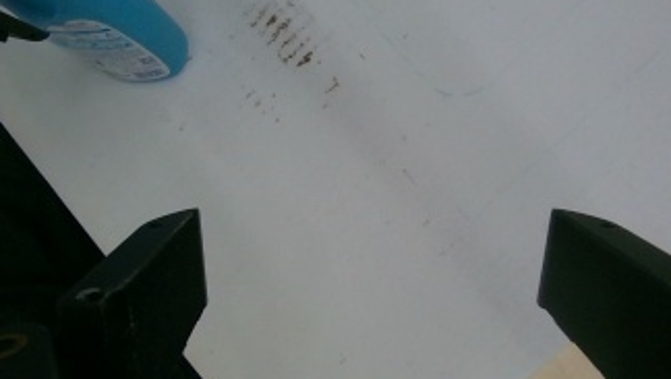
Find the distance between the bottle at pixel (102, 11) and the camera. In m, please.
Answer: 0.278 m
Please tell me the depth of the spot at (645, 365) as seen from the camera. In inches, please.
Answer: 2.8 in
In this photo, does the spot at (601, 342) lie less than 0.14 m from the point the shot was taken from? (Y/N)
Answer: Y
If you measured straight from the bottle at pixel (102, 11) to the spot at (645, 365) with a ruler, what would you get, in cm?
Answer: 31.4 cm
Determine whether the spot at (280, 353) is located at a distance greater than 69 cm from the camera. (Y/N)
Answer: N
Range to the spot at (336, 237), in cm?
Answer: 36.4 cm
